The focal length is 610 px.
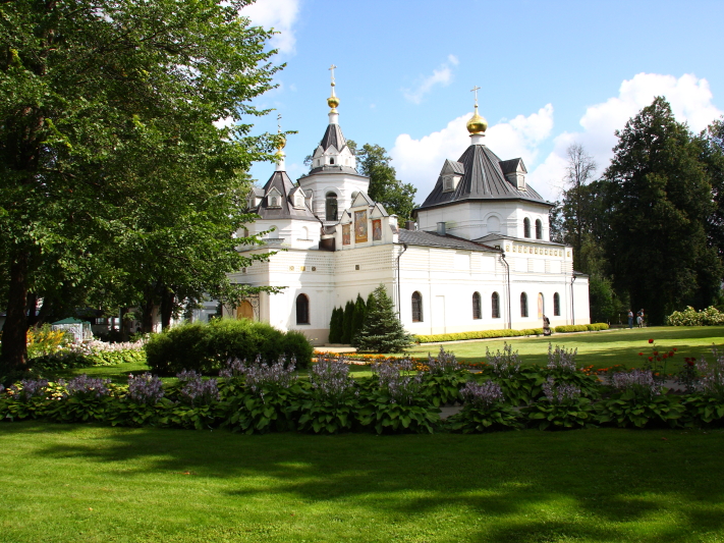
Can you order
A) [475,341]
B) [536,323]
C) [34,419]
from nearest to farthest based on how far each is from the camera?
[34,419]
[475,341]
[536,323]

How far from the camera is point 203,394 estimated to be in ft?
29.5

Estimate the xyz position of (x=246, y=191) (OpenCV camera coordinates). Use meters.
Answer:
(-6.31, -4.42, 33.52)

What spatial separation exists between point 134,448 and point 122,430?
1371 millimetres

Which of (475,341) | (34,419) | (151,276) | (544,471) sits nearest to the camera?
(544,471)

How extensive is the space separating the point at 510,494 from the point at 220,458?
10.5ft

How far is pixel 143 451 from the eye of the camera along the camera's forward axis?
709cm

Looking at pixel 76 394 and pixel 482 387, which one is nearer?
pixel 482 387

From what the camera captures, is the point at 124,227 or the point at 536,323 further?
the point at 536,323

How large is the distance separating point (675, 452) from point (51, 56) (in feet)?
40.8

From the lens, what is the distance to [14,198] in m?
10.6

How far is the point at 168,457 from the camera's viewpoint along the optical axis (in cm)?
673

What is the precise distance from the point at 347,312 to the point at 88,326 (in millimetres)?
15988

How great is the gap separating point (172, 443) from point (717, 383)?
6.85 meters

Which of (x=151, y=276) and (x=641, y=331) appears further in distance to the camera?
(x=641, y=331)

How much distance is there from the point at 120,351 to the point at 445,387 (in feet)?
52.2

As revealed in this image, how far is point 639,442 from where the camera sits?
654cm

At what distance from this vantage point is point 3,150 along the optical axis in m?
12.8

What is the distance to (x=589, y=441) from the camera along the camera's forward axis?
6.69 meters

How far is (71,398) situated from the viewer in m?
9.41

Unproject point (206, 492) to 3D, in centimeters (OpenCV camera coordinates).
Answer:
(-137, 194, 537)

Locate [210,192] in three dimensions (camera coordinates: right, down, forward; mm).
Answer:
(-3444, -1805, 13892)

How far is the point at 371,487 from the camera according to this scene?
5.37 meters
